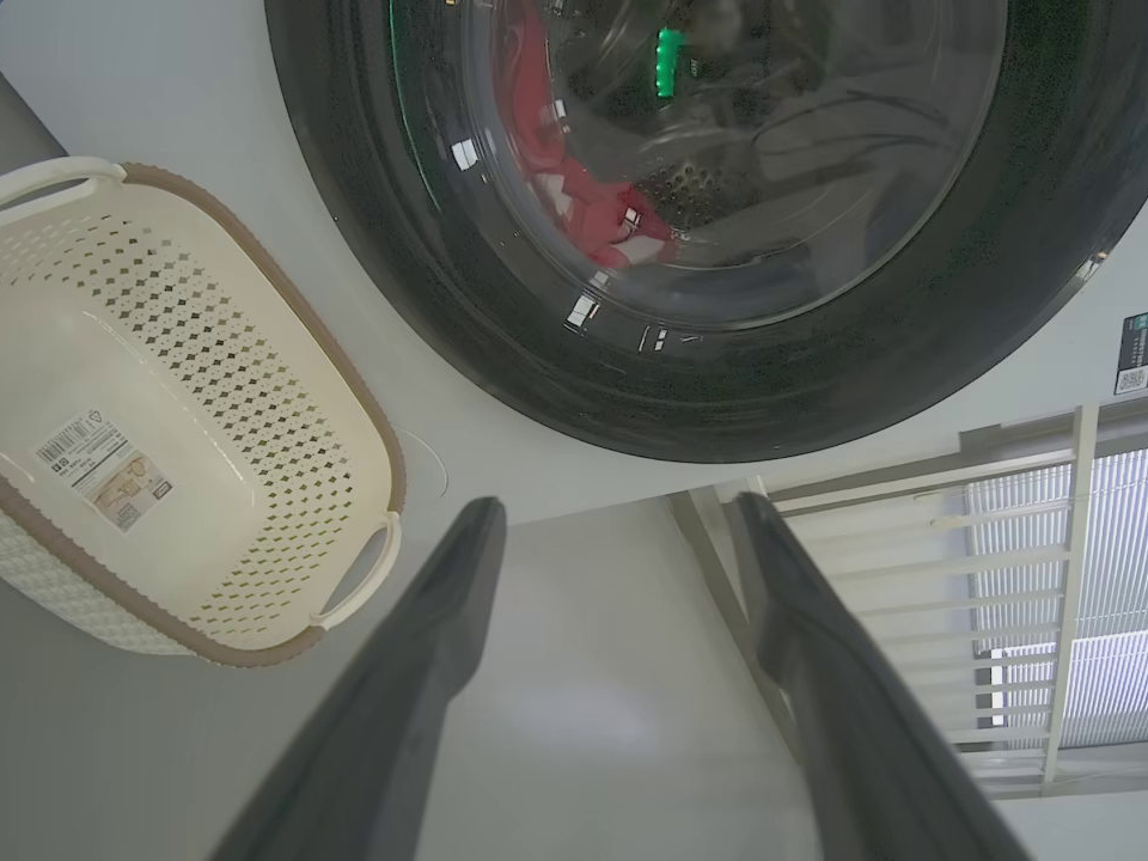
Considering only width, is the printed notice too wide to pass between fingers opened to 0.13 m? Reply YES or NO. NO
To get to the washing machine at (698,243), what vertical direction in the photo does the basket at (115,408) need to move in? up
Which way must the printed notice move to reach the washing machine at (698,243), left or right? right
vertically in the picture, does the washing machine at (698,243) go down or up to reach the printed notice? down
